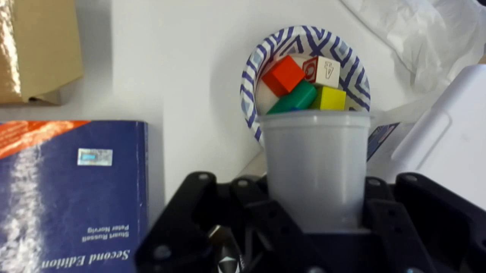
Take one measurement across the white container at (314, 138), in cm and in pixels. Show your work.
True size ≈ 4.2 cm
Edges: (267, 171), (365, 171)
Size in the image = 365 - 267 = 98 px
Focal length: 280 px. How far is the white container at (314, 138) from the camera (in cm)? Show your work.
Depth = focal length × true size / size in the image = 280 × 4.2 / 98 = 12.0 cm
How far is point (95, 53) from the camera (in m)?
0.272
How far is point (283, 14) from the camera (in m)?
0.327
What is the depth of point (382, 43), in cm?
36.8
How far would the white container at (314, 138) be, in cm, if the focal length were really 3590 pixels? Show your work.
Depth = focal length × true size / size in the image = 3590 × 4.2 / 98 = 153.9 cm
